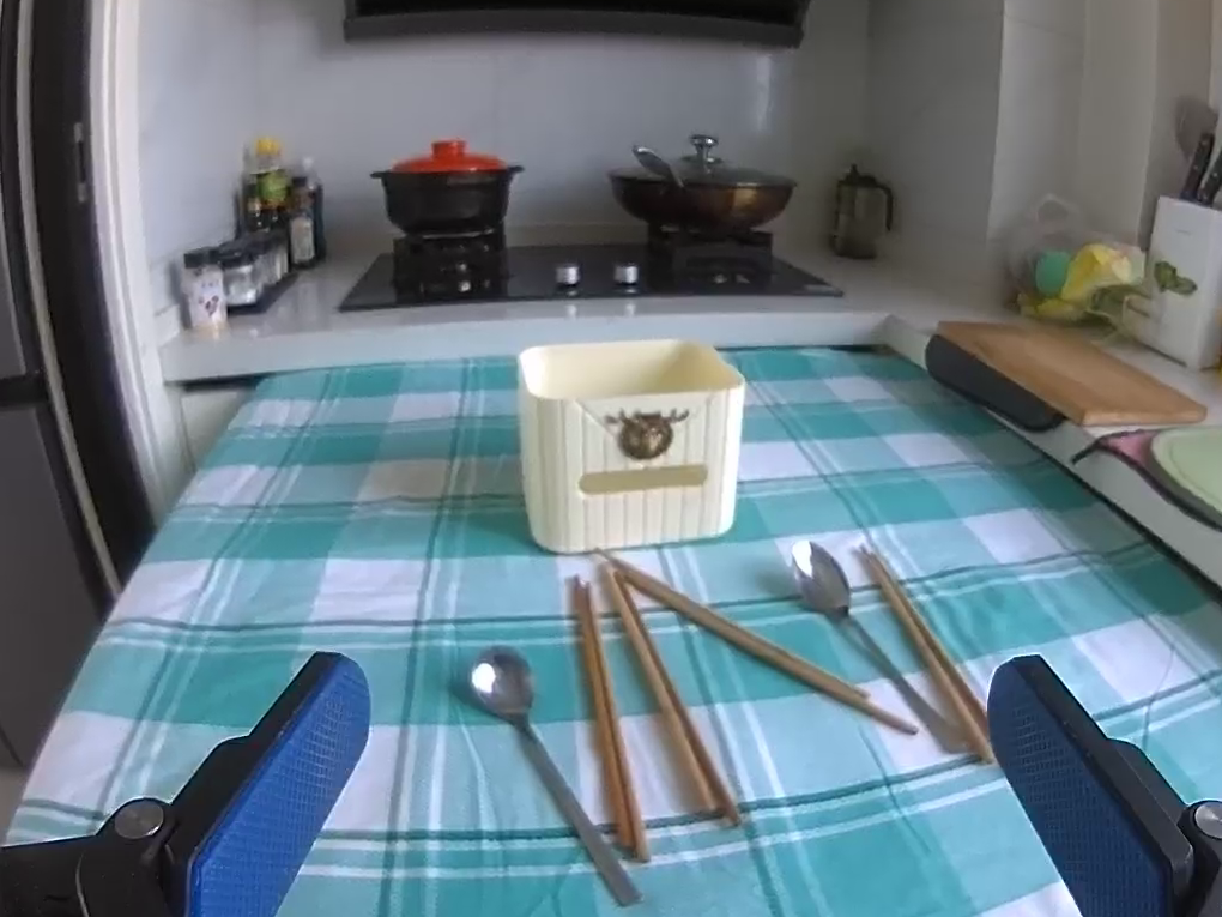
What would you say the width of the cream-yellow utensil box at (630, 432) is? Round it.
0.16 m
